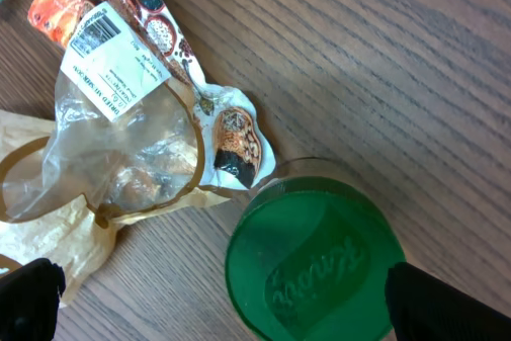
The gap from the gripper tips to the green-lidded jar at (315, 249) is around 1.5 inches.
